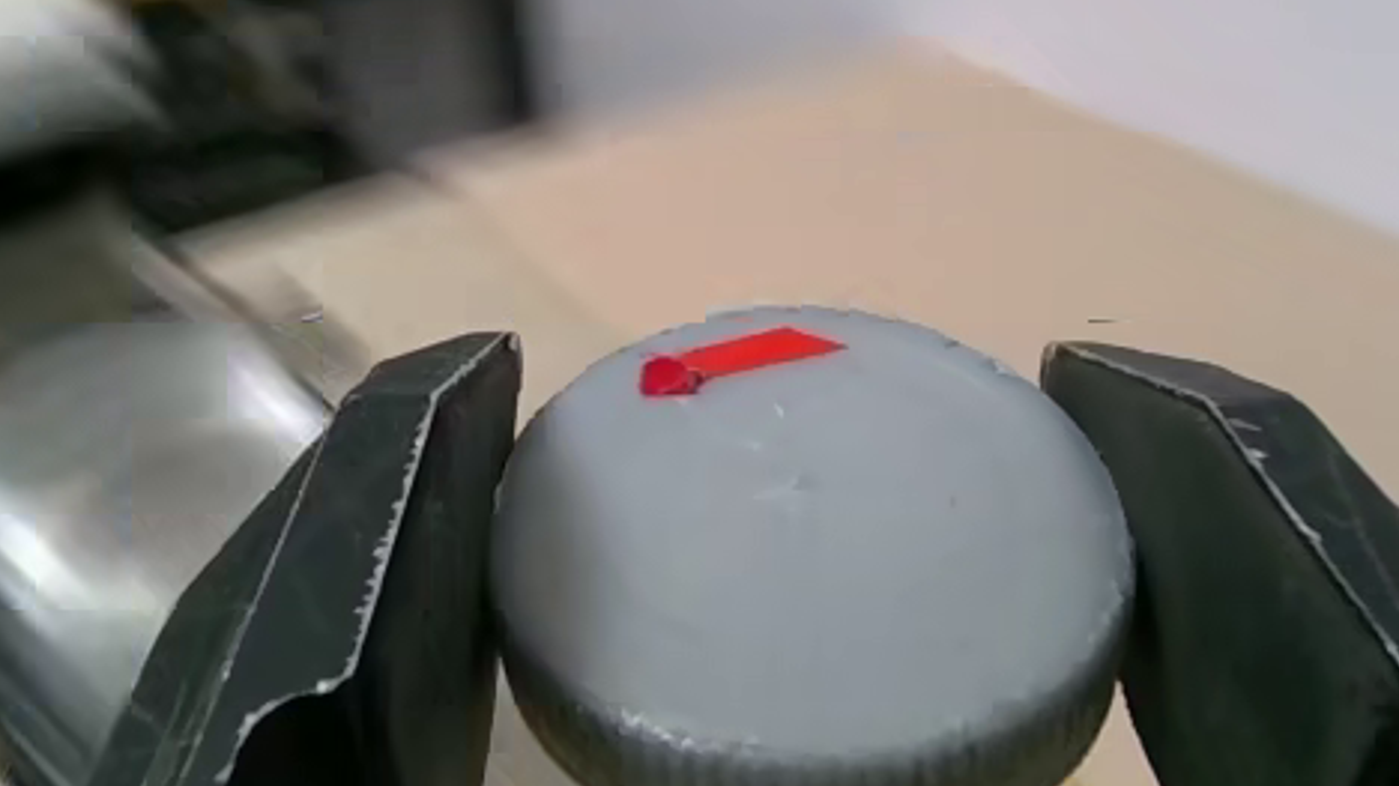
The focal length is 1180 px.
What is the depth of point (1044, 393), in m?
0.104
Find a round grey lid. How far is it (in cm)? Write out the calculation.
Pixel: (811, 572)
Endpoints: (491, 587), (1131, 587)
Apparent size = 1131 - 491 = 640 px
Real size ≈ 4.4 cm
Depth = focal length × real size / apparent size = 1180 × 4.4 / 640 = 8.1 cm
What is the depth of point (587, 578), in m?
0.081
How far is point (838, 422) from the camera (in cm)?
9.1
